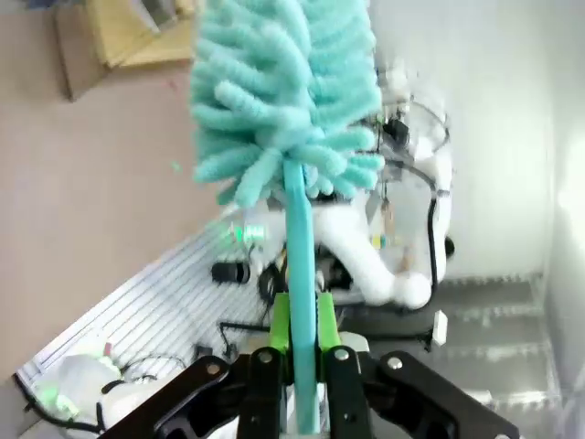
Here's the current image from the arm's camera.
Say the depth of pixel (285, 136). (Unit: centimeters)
roughly 11.7 centimeters
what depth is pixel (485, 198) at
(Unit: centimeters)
roughly 389.1 centimeters
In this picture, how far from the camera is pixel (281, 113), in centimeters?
roughly 11.3 centimeters
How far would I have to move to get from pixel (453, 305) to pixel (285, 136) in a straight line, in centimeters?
roughly 454.1 centimeters
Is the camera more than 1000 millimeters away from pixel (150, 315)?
nope
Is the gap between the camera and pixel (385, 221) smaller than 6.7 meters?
yep
